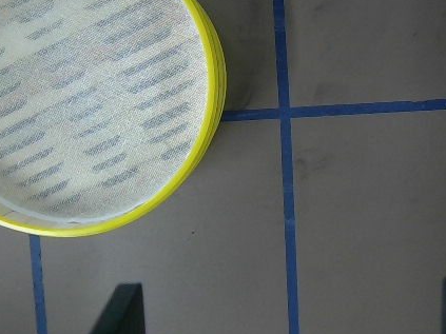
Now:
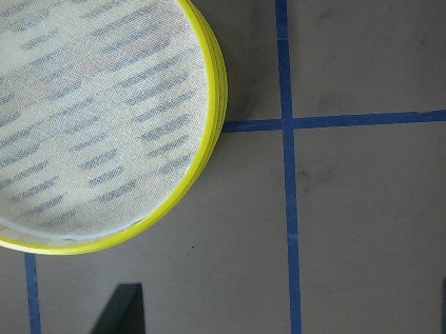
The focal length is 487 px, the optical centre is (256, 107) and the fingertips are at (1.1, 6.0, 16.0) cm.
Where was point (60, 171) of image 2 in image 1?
[65, 157]
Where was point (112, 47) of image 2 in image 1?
[115, 38]
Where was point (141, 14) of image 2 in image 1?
[143, 5]
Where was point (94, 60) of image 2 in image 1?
[97, 50]
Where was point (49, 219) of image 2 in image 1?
[54, 203]
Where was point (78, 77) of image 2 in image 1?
[82, 66]
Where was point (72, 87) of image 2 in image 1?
[76, 76]
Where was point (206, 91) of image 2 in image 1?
[206, 80]
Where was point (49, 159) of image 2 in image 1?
[54, 145]
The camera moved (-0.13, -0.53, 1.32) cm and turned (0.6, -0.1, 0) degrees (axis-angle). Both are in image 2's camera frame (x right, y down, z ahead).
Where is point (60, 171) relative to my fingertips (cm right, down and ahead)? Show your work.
Match in image 1: (65, 157)
Lens distortion: small
Corrected for the turn = (65, 157) rotated by (-0.6, 0.1, 0) degrees = (66, 162)
Disparity in y = 162 - 171 = -9 px, too small to triangulate
Depth by eye ≈ 35.7 cm
Right of the camera = (x - centre x) * depth / focal length = (60 - 256) * 35.7 / 487 = -14.4 cm
Down from the camera = (y - centre y) * depth / focal length = (171 - 107) * 35.7 / 487 = 4.7 cm
From the fingertips = (right, down, depth) - fingertips = (-14.4, 4.7, 35.7) - (1.1, 6.0, 16.0) = (-15.5, -1.3, 19.7) cm
Is that point where the fingertips would close? no
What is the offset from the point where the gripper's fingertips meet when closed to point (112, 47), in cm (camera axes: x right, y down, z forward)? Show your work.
Match in image 1: (115, 38)
Lens distortion: small
Corrected for the turn = (115, 38) rotated by (-0.6, 0.1, 0) degrees = (116, 43)
Disparity in x = 116 - 112 = 4 px, too small to triangulate
Depth by eye ≈ 35.1 cm
Right of the camera = (x - centre x) * depth / focal length = (112 - 256) * 35.1 / 487 = -10.4 cm
Down from the camera = (y - centre y) * depth / focal length = (47 - 107) * 35.1 / 487 = -4.3 cm
From the fingertips = (right, down, depth) - fingertips = (-10.4, -4.3, 35.1) - (1.1, 6.0, 16.0) = (-11.5, -10.3, 19.1) cm
Is that point where the fingertips would close? no
